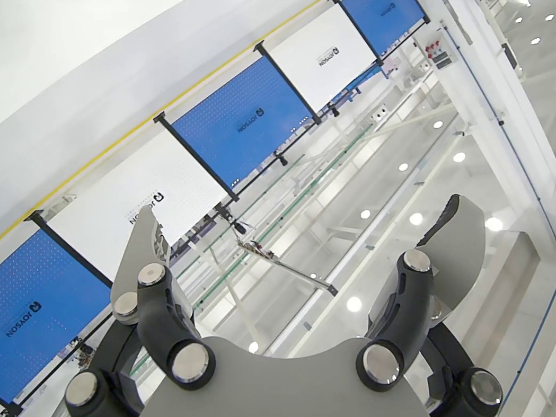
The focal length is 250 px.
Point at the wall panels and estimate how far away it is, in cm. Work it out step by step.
Location: (240, 124)
Opposite edges: (201, 156), (288, 85)
Apparent size = √((288 - 201)² + (156 - 85)²) = 112 px
True size ≈ 109.7 cm
Distance from the camera = focal length · true size / apparent size = 250 · 109.7 / 112 = 244.9 cm
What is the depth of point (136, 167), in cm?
230.2
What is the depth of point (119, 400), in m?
0.062
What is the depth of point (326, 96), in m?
2.723
